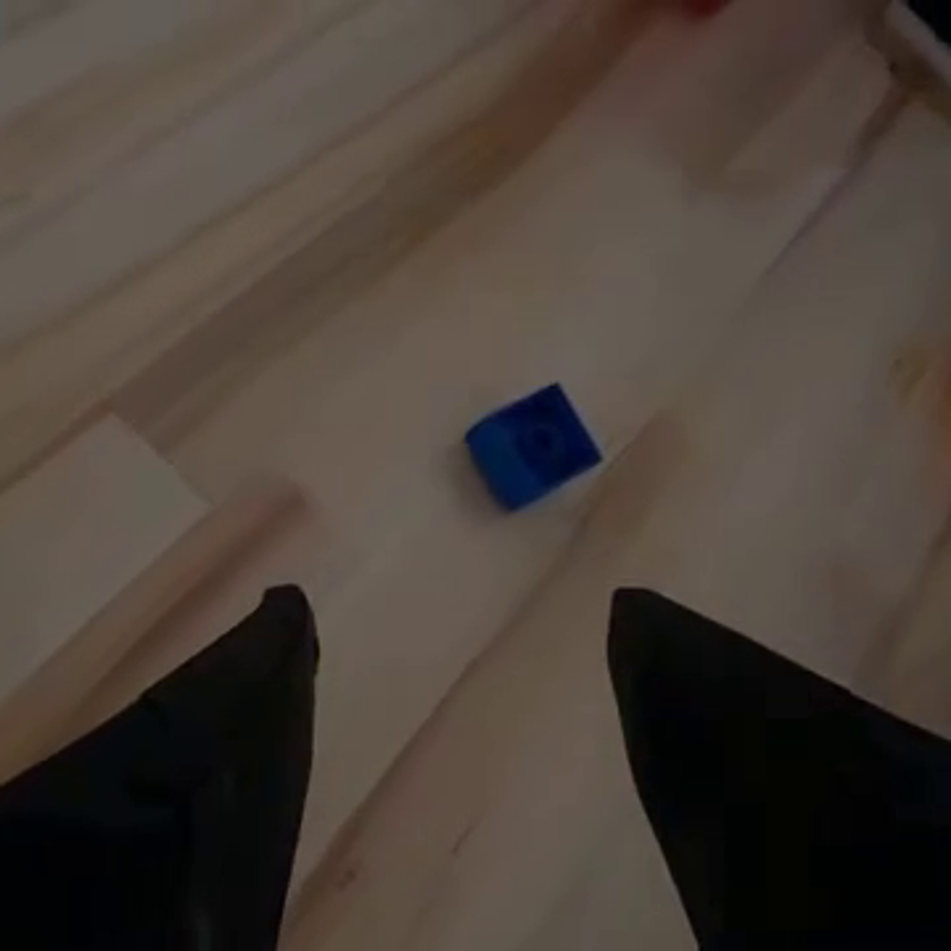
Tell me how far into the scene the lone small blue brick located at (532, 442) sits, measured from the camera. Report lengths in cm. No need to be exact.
29 centimeters

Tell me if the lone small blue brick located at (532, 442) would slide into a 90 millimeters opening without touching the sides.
yep

